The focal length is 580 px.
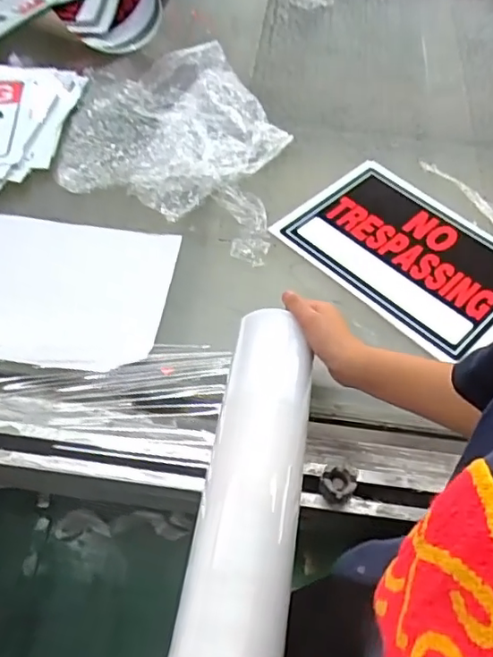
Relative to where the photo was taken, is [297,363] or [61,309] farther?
[61,309]

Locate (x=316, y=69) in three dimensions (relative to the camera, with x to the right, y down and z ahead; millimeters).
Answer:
(141, -524, 1172)

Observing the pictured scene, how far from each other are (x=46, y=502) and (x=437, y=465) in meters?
0.444

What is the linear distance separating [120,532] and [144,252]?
0.408 meters

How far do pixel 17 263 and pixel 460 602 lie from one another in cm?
76.0

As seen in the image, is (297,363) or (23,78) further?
(23,78)

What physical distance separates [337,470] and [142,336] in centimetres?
30.0

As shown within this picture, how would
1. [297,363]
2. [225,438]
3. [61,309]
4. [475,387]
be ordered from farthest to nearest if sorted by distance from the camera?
[61,309], [297,363], [225,438], [475,387]

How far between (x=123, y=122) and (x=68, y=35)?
28.6cm

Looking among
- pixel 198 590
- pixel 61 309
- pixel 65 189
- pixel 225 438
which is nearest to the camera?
pixel 198 590

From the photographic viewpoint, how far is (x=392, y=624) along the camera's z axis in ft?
0.979

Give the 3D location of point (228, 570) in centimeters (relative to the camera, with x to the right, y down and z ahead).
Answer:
(-1.5, 20.7, 49.9)

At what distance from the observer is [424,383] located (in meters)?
0.571

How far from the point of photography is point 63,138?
101.4 cm

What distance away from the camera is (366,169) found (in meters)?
0.990

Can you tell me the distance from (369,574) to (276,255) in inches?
18.96

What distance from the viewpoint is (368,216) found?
0.919 metres

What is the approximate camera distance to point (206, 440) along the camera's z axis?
0.658 meters

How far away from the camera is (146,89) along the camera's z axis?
106.6 cm

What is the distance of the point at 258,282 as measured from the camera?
33.19 inches

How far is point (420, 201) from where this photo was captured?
954 mm

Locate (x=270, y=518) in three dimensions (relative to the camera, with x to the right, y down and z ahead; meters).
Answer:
(0.022, 0.174, 0.535)

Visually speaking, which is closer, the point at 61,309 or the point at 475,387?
the point at 475,387
